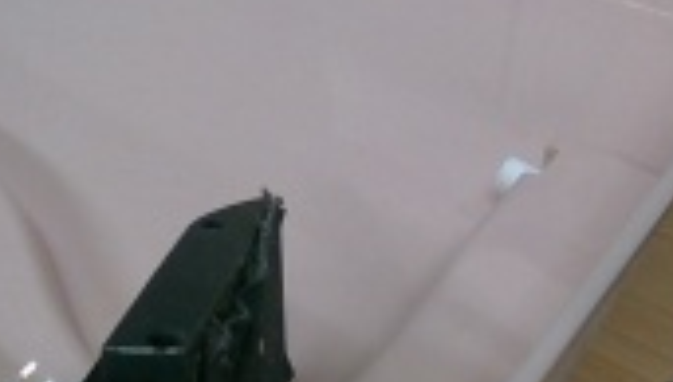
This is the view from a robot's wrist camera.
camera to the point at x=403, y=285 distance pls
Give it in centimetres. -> Roughly 14.8 centimetres.
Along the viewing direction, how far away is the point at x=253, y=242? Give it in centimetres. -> Roughly 8.9 centimetres.
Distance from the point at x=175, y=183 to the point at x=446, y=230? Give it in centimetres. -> Roughly 5.4 centimetres.
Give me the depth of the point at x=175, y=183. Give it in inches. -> Roughly 6.7 inches.
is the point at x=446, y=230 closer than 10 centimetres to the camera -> No.
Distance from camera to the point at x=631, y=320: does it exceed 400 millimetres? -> No.
